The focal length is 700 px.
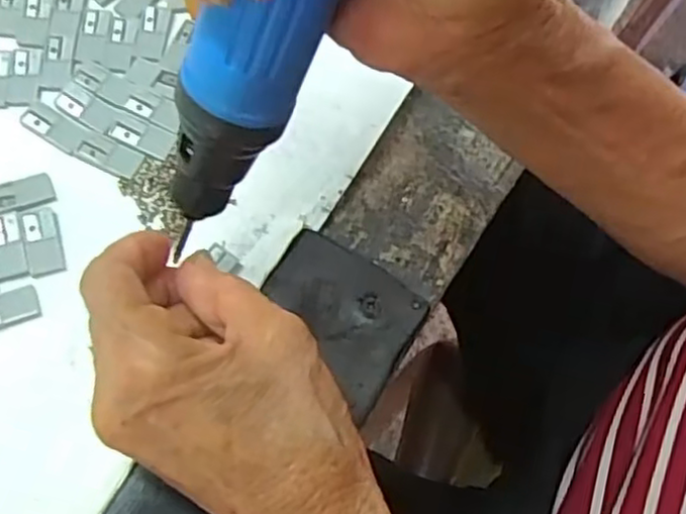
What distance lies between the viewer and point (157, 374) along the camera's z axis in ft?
0.60

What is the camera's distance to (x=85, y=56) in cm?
31.3

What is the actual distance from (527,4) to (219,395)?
5.02 inches

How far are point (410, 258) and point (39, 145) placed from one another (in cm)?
16.4

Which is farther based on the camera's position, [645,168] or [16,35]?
[16,35]

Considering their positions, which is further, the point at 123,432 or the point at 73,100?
the point at 73,100

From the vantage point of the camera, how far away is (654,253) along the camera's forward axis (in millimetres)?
275

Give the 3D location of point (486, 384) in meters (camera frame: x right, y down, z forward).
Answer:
(0.091, 0.082, 0.457)

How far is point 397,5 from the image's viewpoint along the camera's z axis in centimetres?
17.6

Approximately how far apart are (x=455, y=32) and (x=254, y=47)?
0.05 metres

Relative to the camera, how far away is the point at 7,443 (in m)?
0.24

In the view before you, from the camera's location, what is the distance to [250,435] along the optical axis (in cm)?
19.1

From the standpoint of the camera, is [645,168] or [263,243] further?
[263,243]

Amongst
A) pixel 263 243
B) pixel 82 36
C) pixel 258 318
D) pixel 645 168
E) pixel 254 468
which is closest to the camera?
pixel 254 468

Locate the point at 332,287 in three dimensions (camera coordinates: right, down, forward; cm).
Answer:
(-0.4, 1.2, 27.1)

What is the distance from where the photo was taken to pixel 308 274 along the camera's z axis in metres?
0.27

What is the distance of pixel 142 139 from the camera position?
0.975 feet

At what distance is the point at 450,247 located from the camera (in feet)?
0.97

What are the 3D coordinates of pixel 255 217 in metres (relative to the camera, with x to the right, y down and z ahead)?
(-0.037, -0.016, 0.292)

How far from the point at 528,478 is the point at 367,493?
0.836 feet

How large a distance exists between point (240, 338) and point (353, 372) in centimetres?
6.3

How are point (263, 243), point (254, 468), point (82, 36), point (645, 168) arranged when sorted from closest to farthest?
point (254, 468)
point (645, 168)
point (263, 243)
point (82, 36)

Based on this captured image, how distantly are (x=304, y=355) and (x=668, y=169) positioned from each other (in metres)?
0.14
